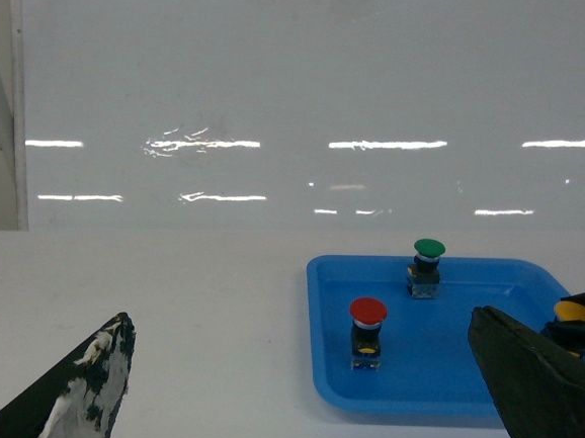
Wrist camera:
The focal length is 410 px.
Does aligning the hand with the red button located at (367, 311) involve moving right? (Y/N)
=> Y
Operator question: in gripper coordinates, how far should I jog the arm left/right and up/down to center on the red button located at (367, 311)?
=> right: 9.2 centimeters; down: 20.7 centimeters
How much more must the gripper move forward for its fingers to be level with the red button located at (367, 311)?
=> 24.1 centimeters
